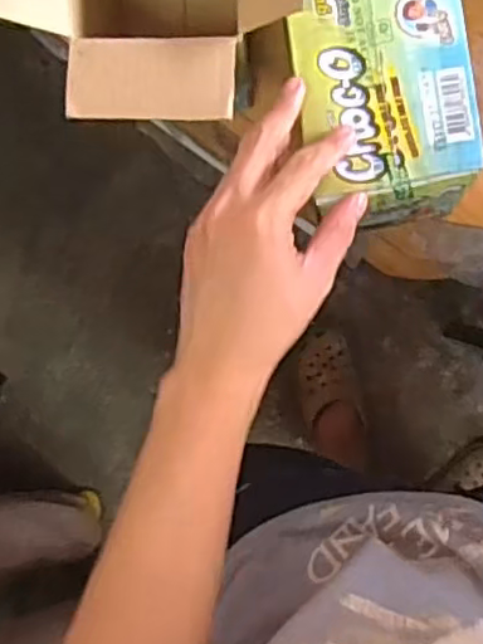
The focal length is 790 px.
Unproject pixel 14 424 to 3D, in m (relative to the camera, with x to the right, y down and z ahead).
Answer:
(-0.379, 0.173, 1.382)

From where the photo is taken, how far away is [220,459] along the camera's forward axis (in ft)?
1.34

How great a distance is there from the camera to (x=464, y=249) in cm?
85.7

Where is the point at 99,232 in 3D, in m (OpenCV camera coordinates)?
(-0.236, -0.154, 1.369)

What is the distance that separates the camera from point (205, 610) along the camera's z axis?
0.39 m

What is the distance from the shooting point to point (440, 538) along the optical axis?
469 millimetres

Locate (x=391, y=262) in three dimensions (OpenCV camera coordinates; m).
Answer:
(0.245, -0.097, 1.252)

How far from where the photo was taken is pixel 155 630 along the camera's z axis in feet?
1.22

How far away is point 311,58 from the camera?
457 mm

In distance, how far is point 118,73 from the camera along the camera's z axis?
0.46 metres

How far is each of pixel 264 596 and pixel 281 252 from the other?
0.23m

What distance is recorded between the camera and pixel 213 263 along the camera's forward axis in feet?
1.36

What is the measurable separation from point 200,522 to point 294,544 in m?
0.15

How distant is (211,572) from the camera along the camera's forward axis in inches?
15.80
